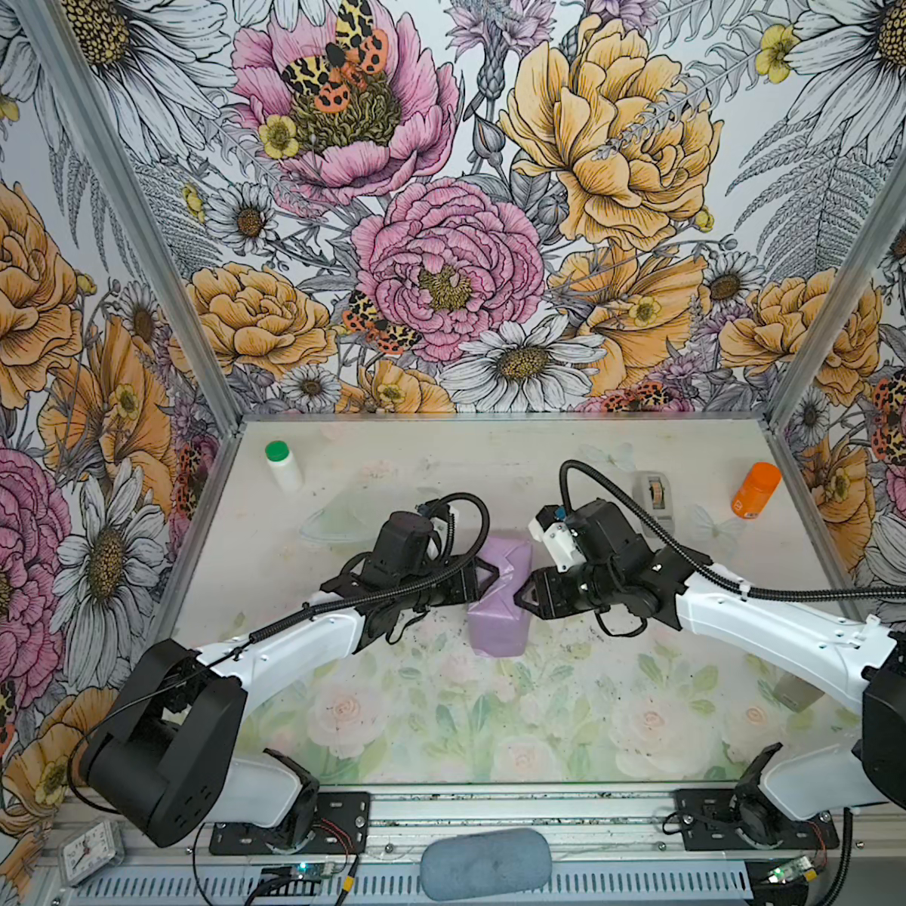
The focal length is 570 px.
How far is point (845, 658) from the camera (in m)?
0.46
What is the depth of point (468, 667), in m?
0.90
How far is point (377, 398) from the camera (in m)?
1.26
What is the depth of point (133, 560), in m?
0.93
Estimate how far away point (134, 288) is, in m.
0.95
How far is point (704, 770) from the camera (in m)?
0.80
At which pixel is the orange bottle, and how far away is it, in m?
(762, 479), 1.011 m
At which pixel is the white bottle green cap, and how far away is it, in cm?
(281, 462), 105.7 cm
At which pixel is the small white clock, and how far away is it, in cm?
(93, 853), 70.8 cm
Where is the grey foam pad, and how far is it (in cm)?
(516, 862), 69.8 cm
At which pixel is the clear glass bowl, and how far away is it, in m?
(353, 515), 1.085 m
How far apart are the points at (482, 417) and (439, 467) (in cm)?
19.6
